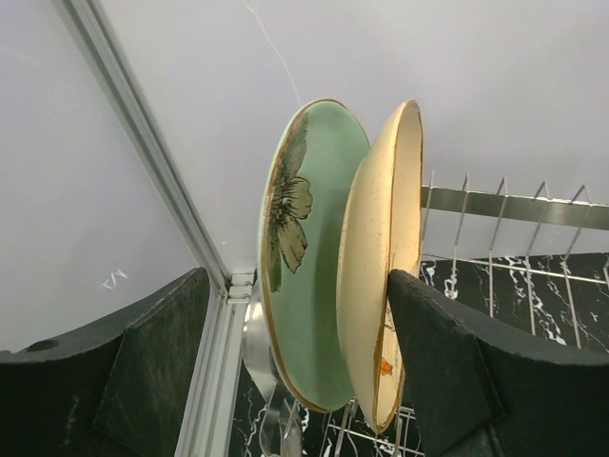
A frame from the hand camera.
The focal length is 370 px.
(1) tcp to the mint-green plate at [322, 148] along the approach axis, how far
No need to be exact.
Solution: Close to 11 cm.
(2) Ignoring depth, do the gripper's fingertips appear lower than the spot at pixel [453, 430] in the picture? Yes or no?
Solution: No.
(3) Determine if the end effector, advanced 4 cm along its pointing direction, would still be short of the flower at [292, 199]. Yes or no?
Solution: yes
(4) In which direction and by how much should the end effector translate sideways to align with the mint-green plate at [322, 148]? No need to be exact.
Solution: Should be 1 cm right.
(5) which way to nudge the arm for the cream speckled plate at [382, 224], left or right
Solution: Right, as far as I can tell.
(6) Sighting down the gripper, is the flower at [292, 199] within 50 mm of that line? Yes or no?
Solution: yes
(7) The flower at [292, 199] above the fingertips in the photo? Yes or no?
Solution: Yes.
